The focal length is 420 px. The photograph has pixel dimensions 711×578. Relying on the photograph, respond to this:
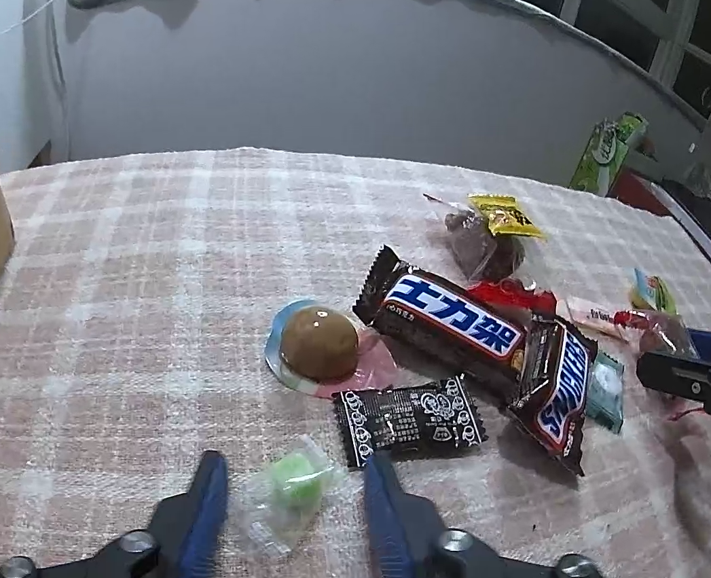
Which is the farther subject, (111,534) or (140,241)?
(140,241)

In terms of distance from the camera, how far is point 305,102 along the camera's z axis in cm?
65.3

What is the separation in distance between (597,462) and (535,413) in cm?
4.5

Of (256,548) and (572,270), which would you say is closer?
(256,548)

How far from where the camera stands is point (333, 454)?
0.411ft

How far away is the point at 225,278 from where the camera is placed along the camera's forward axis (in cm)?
17.5

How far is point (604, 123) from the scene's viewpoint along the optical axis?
782 mm

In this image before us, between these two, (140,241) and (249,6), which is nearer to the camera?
(140,241)

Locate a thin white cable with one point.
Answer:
(28, 18)

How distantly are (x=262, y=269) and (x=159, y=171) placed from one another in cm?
11.4

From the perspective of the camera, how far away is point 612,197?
80.6cm

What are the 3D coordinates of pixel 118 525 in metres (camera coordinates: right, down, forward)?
(-0.066, 0.066, 0.090)

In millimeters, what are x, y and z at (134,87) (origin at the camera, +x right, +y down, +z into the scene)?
(-334, -339, 547)

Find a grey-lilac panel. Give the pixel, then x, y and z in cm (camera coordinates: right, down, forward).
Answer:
[304,66], at (-6.9, -36.5, 60.9)

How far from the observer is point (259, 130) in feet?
2.18

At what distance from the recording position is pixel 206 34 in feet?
1.74

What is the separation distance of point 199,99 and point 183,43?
0.336ft

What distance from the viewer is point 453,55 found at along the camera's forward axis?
2.126 feet

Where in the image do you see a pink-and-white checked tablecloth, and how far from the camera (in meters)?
(182, 228), 0.195 meters

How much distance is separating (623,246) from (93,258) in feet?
1.25
